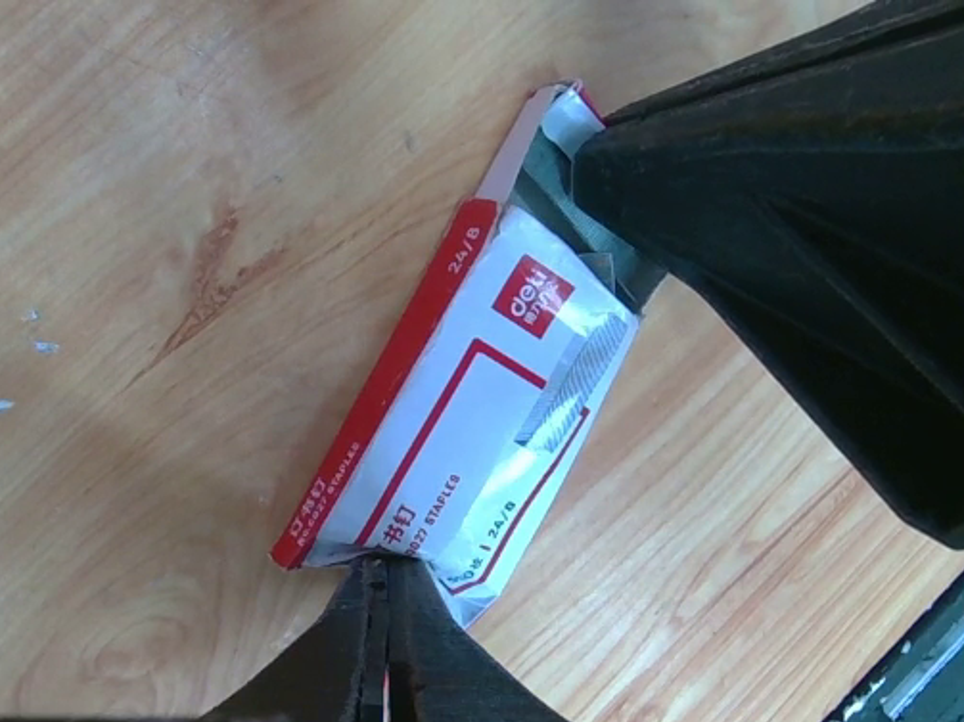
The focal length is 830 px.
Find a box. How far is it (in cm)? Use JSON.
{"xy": [468, 405], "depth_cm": 13.7}
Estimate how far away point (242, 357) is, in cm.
13.1
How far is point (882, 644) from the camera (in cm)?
23.1
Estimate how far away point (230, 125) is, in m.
0.119
